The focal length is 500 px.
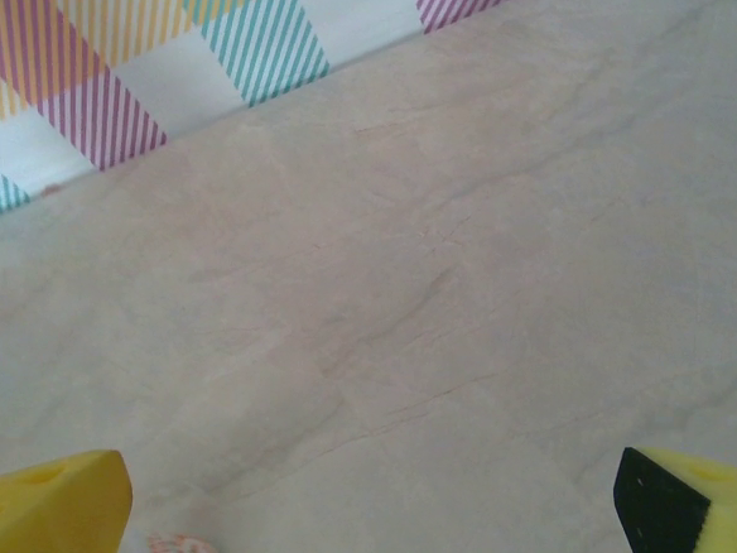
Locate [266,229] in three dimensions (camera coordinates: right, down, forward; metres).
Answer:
(-0.075, -0.035, 0.366)

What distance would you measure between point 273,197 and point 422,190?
0.120 m

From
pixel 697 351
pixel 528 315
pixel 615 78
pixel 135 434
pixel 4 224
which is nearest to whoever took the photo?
pixel 697 351

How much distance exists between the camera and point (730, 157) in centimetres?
26.7

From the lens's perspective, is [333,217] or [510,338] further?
[333,217]

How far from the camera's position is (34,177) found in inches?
19.95

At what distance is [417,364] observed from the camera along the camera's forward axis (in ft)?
0.870

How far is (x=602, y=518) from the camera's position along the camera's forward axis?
19.9 centimetres

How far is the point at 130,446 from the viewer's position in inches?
11.87

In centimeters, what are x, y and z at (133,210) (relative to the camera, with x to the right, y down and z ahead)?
(-21.0, -5.9, 44.1)

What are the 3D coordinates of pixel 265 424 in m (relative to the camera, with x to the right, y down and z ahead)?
(-0.058, 0.084, 0.277)

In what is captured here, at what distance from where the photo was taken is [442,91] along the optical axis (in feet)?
1.246

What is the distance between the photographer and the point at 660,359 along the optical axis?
0.225 m

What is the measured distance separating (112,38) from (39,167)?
0.565 ft

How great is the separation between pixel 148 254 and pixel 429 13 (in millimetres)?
311

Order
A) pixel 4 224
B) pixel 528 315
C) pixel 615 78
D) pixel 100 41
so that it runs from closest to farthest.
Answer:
pixel 528 315
pixel 615 78
pixel 100 41
pixel 4 224

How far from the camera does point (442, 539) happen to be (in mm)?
215

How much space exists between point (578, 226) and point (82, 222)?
425 millimetres

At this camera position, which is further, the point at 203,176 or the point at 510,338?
the point at 203,176

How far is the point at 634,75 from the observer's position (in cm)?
32.2

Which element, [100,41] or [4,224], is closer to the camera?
[100,41]

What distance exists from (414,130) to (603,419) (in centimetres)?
23.7

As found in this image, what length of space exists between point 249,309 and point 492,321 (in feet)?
0.521
